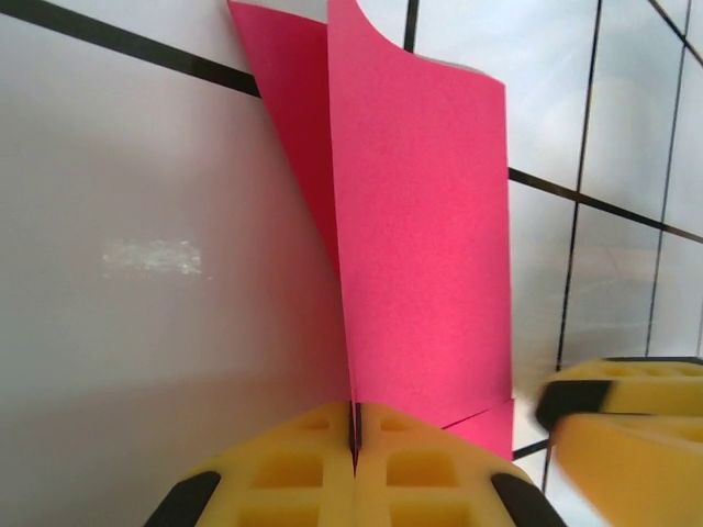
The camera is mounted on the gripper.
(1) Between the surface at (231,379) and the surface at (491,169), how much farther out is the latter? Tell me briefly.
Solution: Roughly 0.044 meters.
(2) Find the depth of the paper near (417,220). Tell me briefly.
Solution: Roughly 0.115 meters from the viewpoint.
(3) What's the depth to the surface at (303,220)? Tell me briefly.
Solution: The camera is 0.096 meters from the surface at (303,220).
